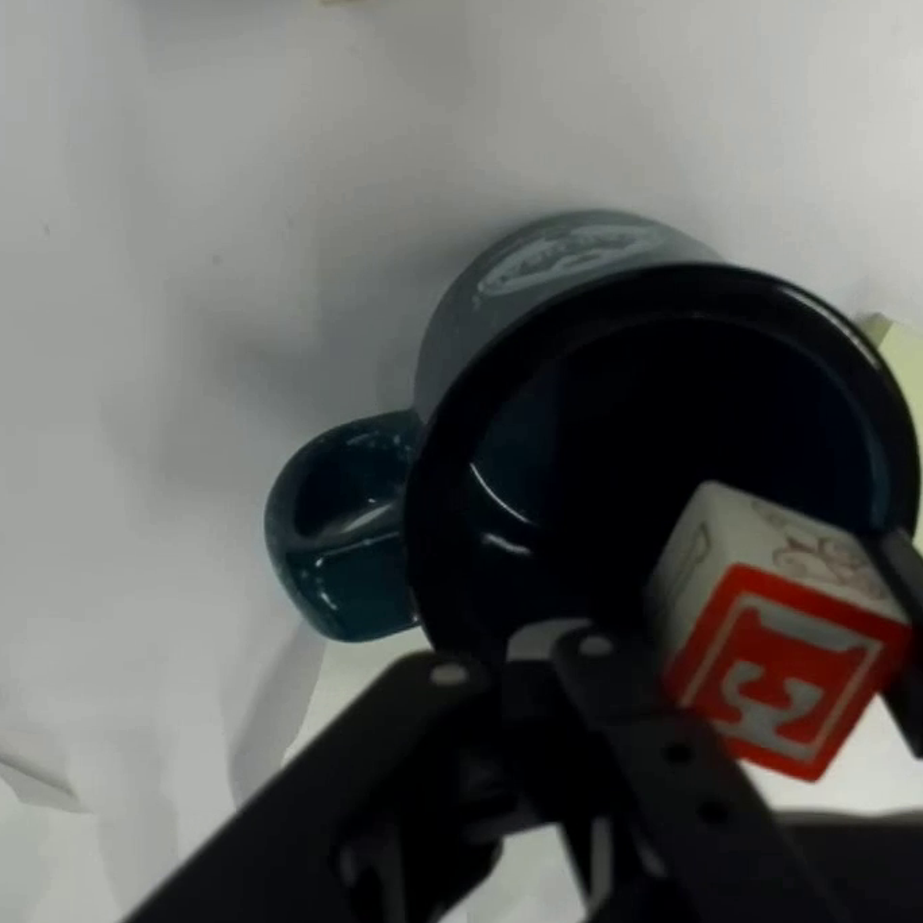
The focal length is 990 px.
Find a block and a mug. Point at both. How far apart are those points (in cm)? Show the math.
Block: pixel (779, 622), depth ~ 14.2 cm
Mug: pixel (450, 494), depth ~ 17.9 cm
Offset in the image plane ~ 5.5 cm
Depth offset = 17.9 - 14.2 = 3.7 cm
Total distance = sqrt(offset in the image plane**2 + depth offset**2) = sqrt(5.5**2 + 3.7**2) = 6.6 cm
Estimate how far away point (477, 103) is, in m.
0.241
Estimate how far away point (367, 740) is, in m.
0.106
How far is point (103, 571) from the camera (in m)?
0.273
